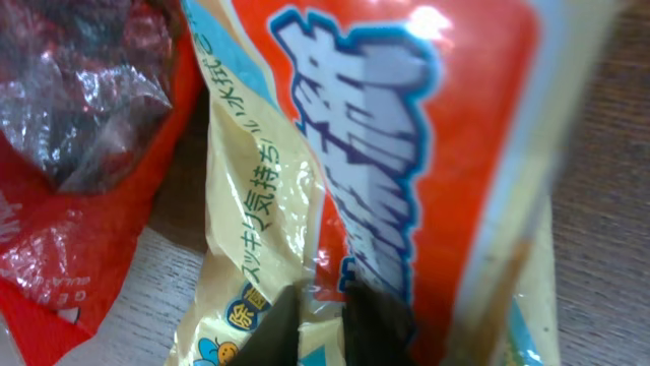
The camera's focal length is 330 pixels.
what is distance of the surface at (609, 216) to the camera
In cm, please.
That's 8.4 centimetres.
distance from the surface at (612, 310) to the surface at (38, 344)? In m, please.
About 0.165 metres apart.
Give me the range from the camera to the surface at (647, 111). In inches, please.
The surface at (647, 111) sits about 3.1 inches away.
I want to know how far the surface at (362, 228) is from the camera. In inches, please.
Depth: 2.6 inches.
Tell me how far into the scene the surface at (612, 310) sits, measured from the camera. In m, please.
Somewhere near 0.086 metres.
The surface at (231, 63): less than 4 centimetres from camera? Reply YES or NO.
NO
